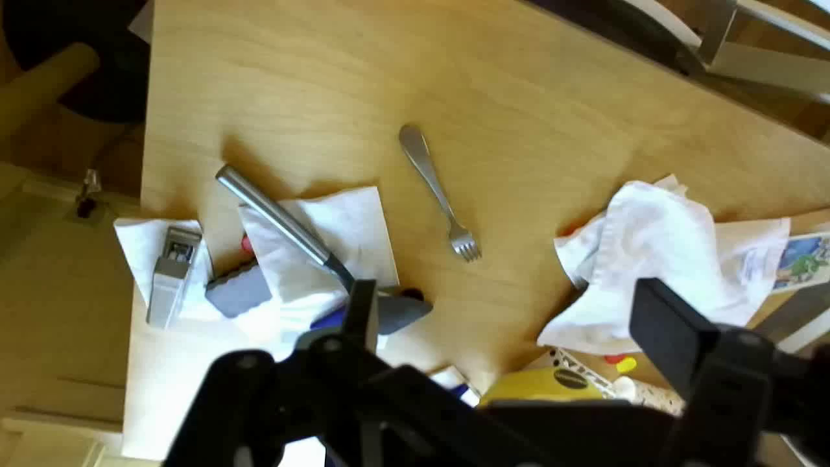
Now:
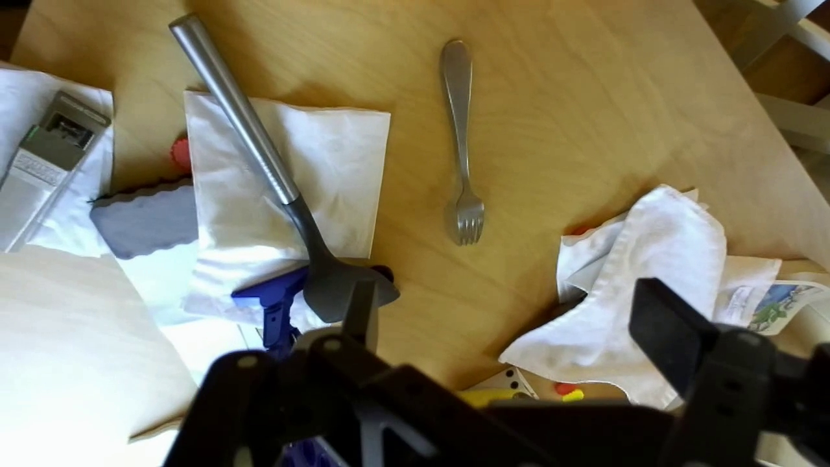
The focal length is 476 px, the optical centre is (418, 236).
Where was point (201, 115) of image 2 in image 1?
[251, 220]
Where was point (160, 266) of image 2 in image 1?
[257, 317]
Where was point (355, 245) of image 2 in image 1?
[384, 278]
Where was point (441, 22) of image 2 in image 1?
[390, 117]
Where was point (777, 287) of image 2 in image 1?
[797, 242]
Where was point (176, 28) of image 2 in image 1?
[219, 178]
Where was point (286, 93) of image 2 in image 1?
[301, 192]
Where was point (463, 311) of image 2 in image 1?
[492, 309]
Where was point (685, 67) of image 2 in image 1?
[612, 87]
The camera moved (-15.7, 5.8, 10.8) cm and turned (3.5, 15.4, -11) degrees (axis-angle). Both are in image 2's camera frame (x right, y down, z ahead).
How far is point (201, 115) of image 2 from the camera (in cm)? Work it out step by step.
Match in image 1: (251, 220)
Lens distortion: small
Without the rotation = (251, 220) rotated by (-3.5, -15.4, 11) degrees = (94, 199)
Parallax in x = 94 - 201 = -107 px
Pixels from centre = 94 - 418 = -324 px
Depth = (focal length * move right - pixels from centre * move ahead) / parallax = (476 * (-15.7) - (-324) * 10.8) / (-107) = (-7473.2 - (-3499.2)) / (-107) = -3974 / (-107) = 37.1 cm
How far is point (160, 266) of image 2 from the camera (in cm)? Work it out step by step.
Match in image 1: (257, 317)
Lens distortion: small
Without the rotation = (257, 317) rotated by (-3.5, -15.4, 11) degrees = (75, 310)
Parallax in x = 75 - 160 = -85 px
Pixels from centre = 75 - 418 = -343 px
Depth = (focal length * move right - pixels from centre * move ahead) / parallax = (476 * (-15.7) - (-343) * 10.8) / (-85) = (-7473.2 - (-3704.4)) / (-85) = -3768.8 / (-85) = 44.3 cm
